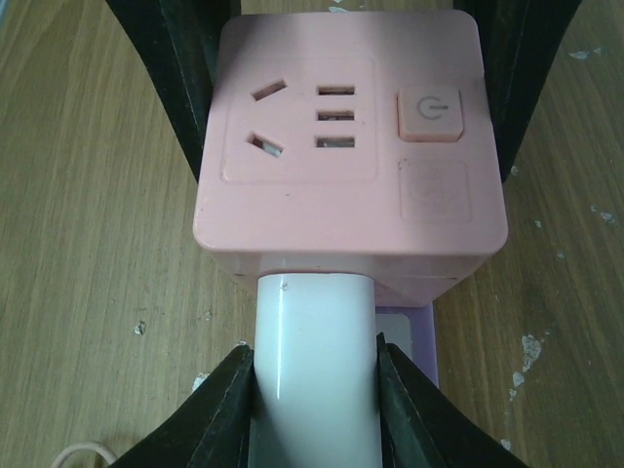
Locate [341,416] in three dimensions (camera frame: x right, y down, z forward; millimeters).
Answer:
(5, 35, 73)

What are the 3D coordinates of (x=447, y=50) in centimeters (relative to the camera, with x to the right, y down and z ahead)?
(2.9, -4.0, 8.2)

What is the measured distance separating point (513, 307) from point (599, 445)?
52 millimetres

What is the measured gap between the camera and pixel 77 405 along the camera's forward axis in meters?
0.144

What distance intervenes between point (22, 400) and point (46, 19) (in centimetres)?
21.0

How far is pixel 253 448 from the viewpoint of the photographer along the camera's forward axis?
0.248ft

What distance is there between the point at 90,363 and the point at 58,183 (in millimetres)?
88

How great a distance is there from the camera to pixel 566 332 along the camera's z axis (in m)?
0.146

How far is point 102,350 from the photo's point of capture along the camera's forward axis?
15.1cm

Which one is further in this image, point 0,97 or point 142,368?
point 0,97

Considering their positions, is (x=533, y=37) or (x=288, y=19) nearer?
(x=533, y=37)

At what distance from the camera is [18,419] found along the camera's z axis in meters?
0.143

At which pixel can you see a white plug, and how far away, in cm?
(314,374), 7.5 cm

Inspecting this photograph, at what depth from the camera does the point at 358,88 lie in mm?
80

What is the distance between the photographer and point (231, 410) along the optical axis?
2.76 inches

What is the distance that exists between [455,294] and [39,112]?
0.731 feet

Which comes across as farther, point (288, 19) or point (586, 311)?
point (586, 311)

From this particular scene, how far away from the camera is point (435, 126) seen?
74mm
